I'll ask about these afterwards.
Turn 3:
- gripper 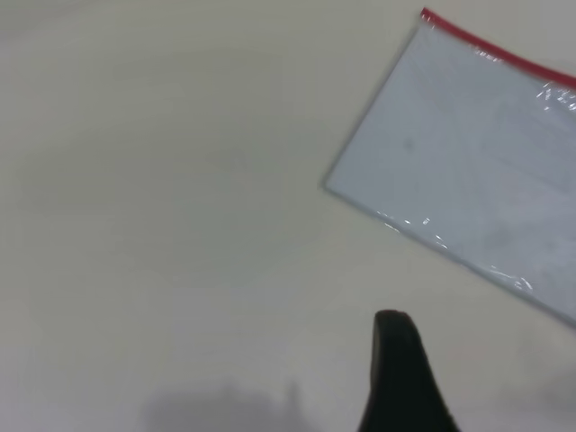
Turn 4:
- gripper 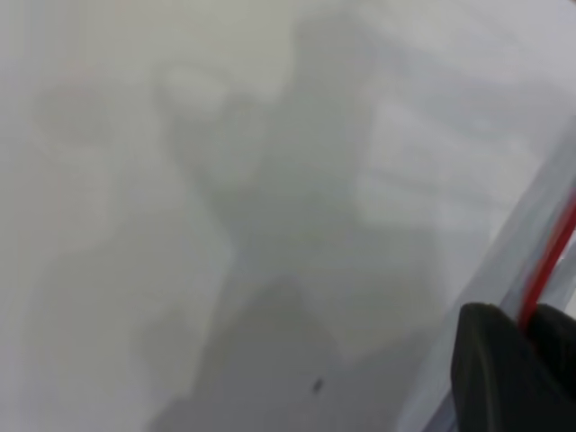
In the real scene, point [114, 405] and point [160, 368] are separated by 0.023m, point to point.
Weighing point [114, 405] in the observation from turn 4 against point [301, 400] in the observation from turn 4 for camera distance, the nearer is point [114, 405] in the observation from turn 4.
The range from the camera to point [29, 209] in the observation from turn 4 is 0.239m.
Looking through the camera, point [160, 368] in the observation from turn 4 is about 0.239m away.
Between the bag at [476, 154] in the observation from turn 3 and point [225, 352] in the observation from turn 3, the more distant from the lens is the bag at [476, 154] in the observation from turn 3.
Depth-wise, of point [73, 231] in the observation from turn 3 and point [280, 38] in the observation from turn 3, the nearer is point [73, 231] in the observation from turn 3.
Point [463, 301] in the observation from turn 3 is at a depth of 0.493m.
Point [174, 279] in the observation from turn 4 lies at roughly 0.254m from the camera.
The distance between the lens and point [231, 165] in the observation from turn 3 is 0.520m.
